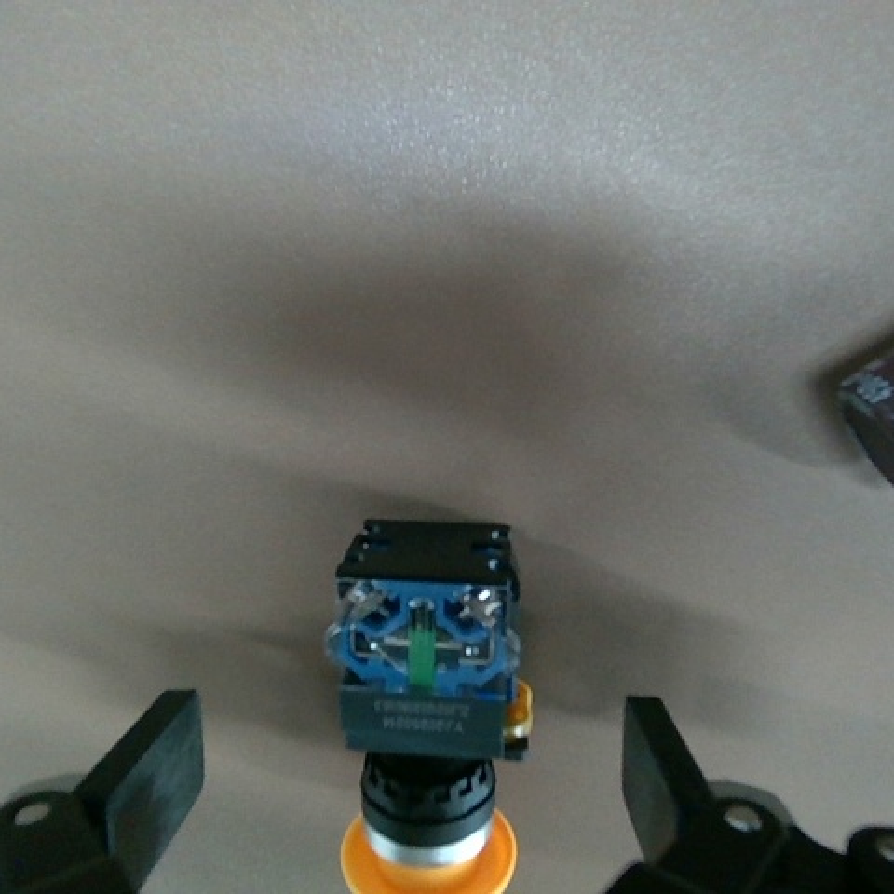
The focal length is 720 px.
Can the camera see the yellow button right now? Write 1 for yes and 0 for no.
1
